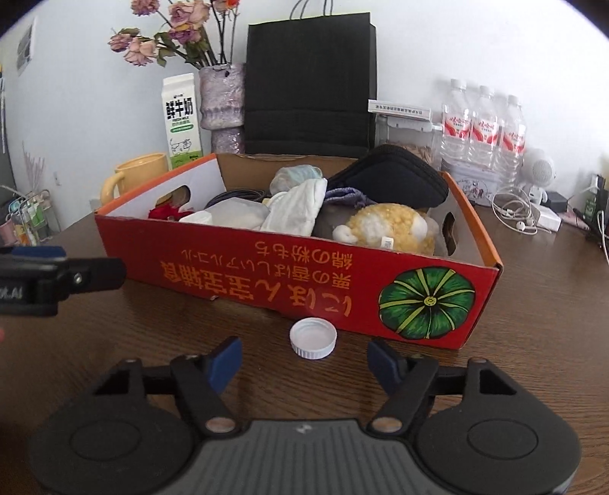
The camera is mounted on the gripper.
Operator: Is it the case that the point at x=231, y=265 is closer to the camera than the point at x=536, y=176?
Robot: yes
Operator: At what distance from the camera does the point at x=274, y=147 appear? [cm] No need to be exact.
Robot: 52 cm
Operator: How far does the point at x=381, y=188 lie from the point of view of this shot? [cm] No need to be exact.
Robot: 20 cm
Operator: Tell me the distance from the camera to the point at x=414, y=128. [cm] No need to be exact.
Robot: 39 cm
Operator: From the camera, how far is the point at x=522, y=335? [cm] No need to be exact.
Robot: 18 cm
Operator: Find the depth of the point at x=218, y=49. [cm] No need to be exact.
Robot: 46 cm
